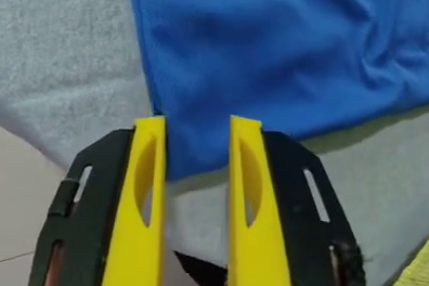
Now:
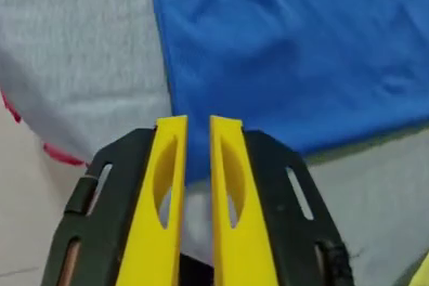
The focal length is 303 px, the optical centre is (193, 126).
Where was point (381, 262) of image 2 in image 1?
[387, 256]
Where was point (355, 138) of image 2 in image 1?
[365, 120]
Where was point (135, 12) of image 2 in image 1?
out of view
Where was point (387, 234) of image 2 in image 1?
[398, 226]
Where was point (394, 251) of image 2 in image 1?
[406, 244]
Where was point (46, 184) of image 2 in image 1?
[50, 164]
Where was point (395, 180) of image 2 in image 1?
[410, 165]
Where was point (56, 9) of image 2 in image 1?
out of view
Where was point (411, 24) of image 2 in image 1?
out of view
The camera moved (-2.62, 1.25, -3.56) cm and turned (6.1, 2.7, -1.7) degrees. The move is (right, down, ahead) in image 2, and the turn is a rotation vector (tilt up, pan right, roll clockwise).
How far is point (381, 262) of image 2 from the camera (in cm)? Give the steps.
In image 1: (387, 256)
Lens distortion: too large to triangulate
Depth ≈ 28.1 cm
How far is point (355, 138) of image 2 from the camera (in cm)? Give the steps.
In image 1: (365, 120)
Lens distortion: too large to triangulate
Depth ≈ 27.5 cm
